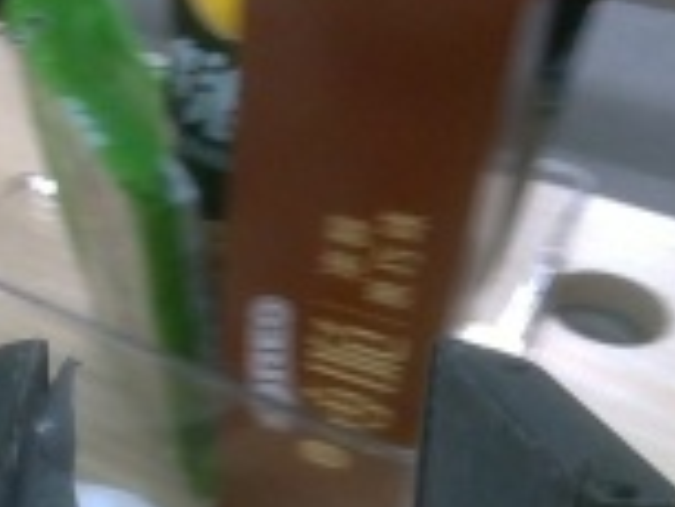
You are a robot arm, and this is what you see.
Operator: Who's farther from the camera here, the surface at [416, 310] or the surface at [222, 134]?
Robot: The surface at [222, 134]
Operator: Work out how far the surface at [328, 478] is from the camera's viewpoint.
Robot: 25.1 cm
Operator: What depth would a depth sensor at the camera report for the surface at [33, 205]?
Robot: 43.8 cm
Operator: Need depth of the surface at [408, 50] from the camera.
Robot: 18.5 cm
